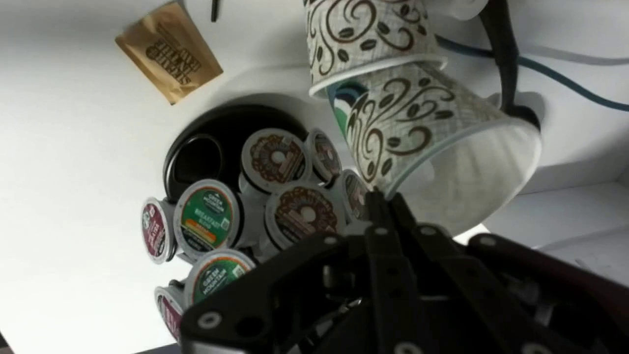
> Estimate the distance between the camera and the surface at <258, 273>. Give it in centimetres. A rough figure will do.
10 cm.
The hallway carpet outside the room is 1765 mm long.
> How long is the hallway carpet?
The hallway carpet is 1765 mm long.
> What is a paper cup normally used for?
A paper cup is normally used for holding a drink.
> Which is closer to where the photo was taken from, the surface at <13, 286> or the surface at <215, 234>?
The surface at <215, 234>.
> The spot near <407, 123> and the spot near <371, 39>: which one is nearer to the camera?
The spot near <407, 123>.
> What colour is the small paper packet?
The small paper packet is brown.
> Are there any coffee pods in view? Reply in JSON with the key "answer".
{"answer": "yes"}
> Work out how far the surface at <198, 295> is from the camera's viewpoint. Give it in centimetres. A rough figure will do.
19 cm.
